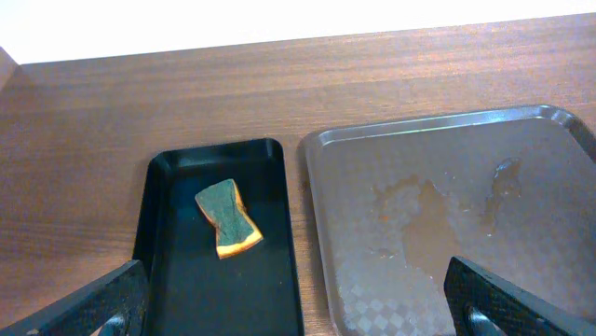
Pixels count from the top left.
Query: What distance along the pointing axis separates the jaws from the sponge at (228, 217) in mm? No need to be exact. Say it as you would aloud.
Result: two hundred thirty-nine millimetres
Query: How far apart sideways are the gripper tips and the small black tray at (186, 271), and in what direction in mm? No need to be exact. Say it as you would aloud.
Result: left: one hundred thirty-seven millimetres
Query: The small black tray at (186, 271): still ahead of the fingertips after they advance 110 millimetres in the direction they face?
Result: yes
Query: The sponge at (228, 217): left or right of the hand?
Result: left
